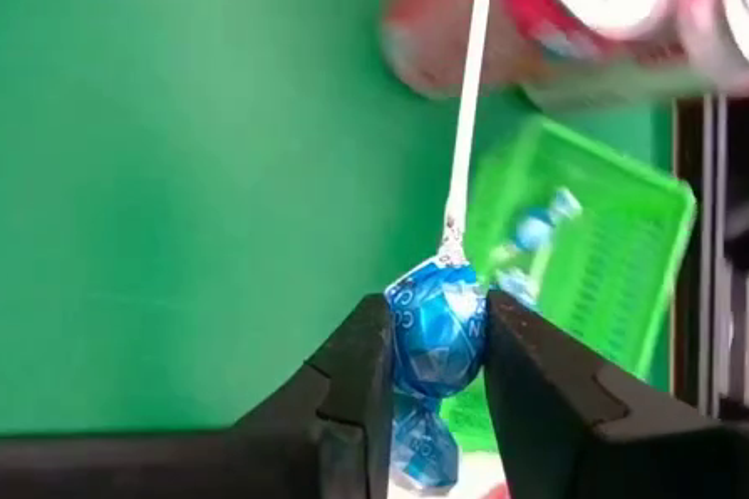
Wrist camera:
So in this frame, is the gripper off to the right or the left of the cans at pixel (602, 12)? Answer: Left.
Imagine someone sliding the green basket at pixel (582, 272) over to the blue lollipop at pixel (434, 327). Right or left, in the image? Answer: Left.
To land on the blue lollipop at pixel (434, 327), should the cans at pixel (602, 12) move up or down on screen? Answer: Down.
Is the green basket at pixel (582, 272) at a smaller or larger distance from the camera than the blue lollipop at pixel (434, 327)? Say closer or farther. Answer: Farther.
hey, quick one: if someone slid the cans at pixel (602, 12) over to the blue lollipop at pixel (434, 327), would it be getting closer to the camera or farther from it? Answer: Closer.
